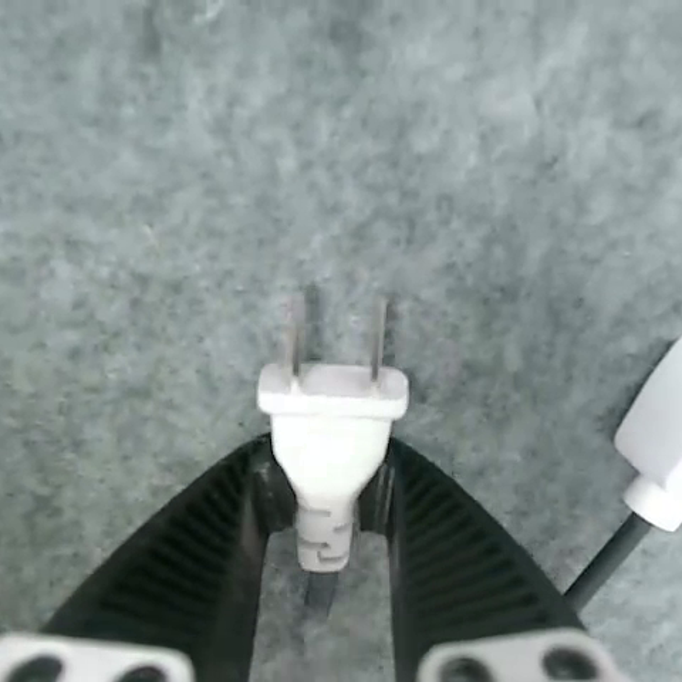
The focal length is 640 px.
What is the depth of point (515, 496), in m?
0.129
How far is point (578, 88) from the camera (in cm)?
10.0
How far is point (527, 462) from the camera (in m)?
0.126
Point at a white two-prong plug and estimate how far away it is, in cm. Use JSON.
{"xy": [331, 412], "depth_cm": 10.8}
